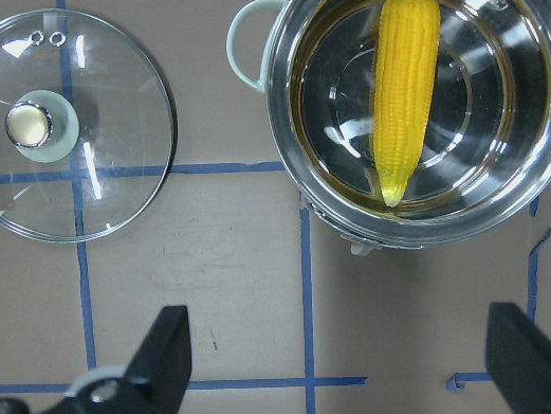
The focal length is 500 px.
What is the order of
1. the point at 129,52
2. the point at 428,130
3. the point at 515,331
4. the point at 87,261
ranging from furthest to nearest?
the point at 87,261 → the point at 129,52 → the point at 428,130 → the point at 515,331

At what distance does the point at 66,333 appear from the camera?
1.808 feet

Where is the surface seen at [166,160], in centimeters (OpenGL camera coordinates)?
(-11.2, 4.8, -51.7)

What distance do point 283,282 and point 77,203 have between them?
232 mm

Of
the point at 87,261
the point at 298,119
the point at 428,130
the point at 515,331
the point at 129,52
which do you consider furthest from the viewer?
the point at 87,261

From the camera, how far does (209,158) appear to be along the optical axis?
515mm

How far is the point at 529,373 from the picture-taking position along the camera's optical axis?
0.376ft

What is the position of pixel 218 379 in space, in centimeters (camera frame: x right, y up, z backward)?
(-6.2, -18.8, -54.7)

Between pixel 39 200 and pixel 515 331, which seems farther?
pixel 39 200

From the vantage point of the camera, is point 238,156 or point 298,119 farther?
point 238,156

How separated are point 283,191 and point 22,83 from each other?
0.29 meters

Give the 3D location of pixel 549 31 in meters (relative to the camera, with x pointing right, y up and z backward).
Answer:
(0.201, 0.129, -0.350)

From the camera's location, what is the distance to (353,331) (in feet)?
1.74

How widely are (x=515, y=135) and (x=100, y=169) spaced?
402 millimetres

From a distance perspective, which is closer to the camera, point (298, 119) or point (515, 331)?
point (515, 331)

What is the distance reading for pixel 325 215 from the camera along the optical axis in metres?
0.40

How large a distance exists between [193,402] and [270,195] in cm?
24.5

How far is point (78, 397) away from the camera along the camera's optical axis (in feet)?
0.33

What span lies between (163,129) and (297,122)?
0.18 metres

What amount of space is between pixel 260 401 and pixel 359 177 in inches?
10.72

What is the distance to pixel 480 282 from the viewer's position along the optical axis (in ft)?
1.68

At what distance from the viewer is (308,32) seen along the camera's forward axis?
380mm

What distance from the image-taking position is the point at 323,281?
52.3 centimetres
